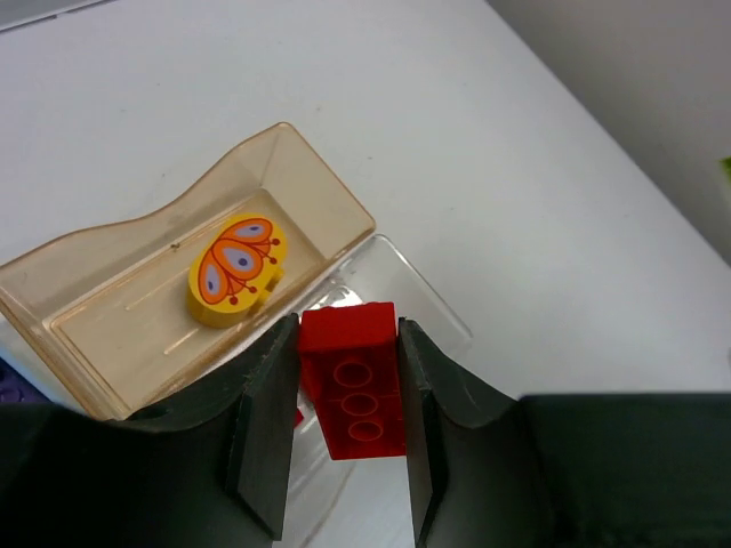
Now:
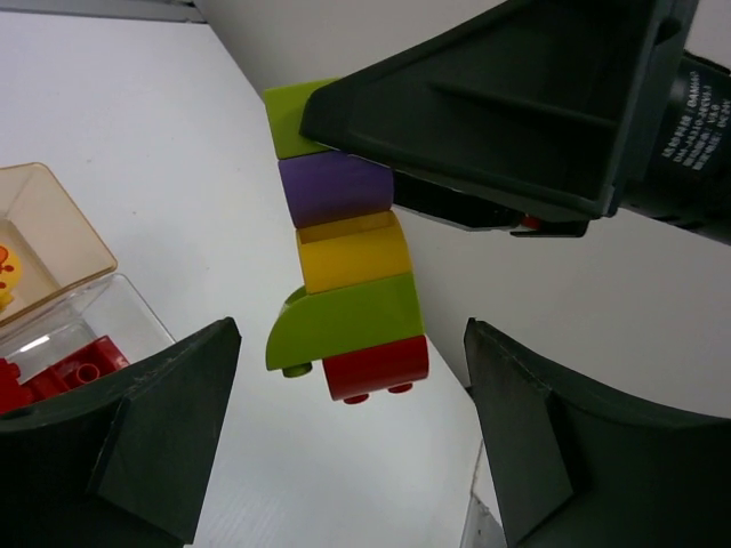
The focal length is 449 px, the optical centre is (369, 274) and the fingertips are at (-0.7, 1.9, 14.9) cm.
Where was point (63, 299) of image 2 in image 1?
[331, 271]
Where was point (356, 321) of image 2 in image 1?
out of view
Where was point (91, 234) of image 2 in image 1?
[344, 193]
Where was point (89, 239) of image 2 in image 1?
[343, 198]
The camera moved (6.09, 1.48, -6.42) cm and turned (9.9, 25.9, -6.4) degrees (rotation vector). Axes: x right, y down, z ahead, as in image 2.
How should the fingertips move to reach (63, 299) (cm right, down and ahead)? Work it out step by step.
In image 1: (331, 271)
Lens distortion: small
Corrected for the turn = (331, 271) rotated by (-9.9, -25.9, 6.4) degrees = (95, 338)
Parallax in y = 338 - 299 = 39 px
Pixels from centre = 338 - 274 = 64 px
Depth = (focal length * move down - pixels from centre * move ahead) / parallax = (449 * 1.48 - 64 * (-6.42)) / 39 = (664.52 - (-410.88)) / 39 = 1075.4 / 39 = 27.6 cm
Right of the camera ≈ -19.1 cm
Down from the camera ≈ 1.6 cm
From the fingertips = (right, down, depth) - fingertips = (-19.1, 1.6, 27.6) - (-0.7, 1.9, 14.9) = (-18.4, -0.3, 12.7) cm
Is that point where the fingertips would close? no
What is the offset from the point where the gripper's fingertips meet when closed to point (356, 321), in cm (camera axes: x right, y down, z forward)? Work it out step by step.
In image 1: out of view, so can't triangulate
Depth by eye ≈ 13.2 cm
Right of the camera = (x - centre x) * depth / focal length = (356 - 369) * 13.2 / 449 = -0.4 cm
Down from the camera = (y - centre y) * depth / focal length = (321 - 274) * 13.2 / 449 = 1.4 cm
From the fingertips = (right, down, depth) - fingertips = (-0.4, 1.4, 13.2) - (-0.7, 1.9, 14.9) = (0.3, -0.5, -1.7) cm
Is that point where the fingertips would close? maybe
